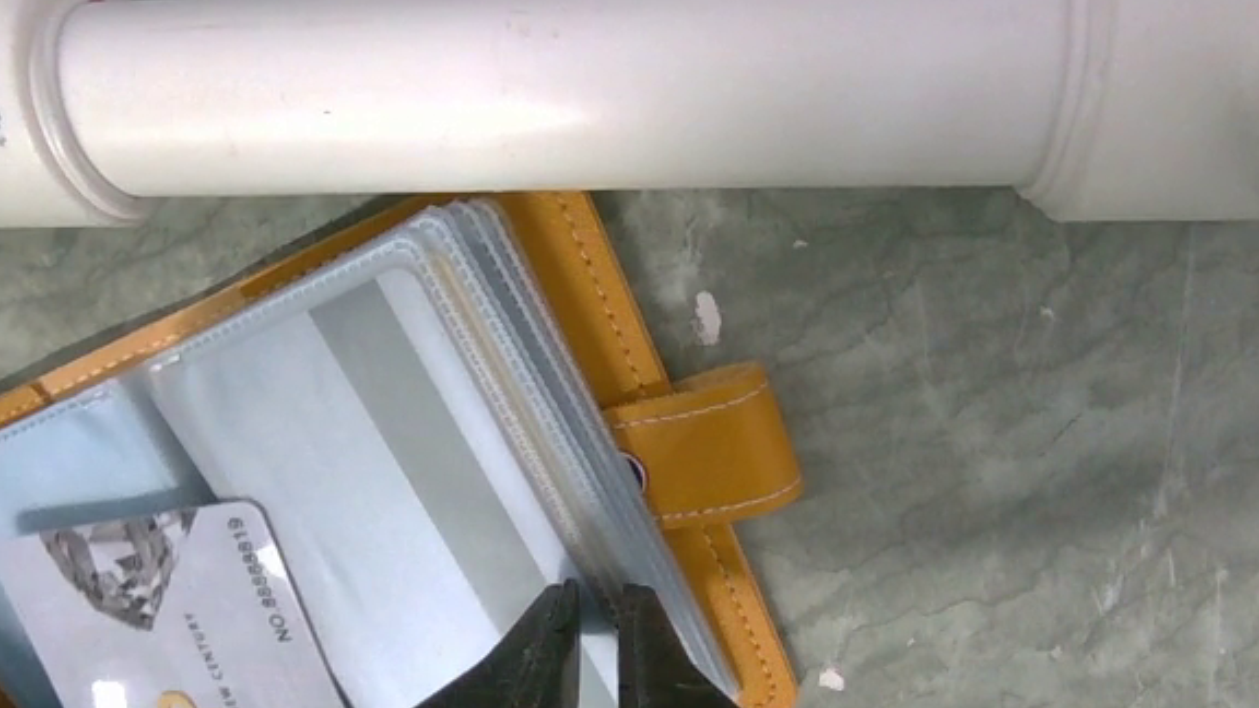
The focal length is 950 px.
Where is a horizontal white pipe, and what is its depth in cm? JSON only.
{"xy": [871, 73], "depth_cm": 10.6}
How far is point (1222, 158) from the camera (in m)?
0.100
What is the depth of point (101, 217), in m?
0.130
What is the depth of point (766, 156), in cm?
11.3
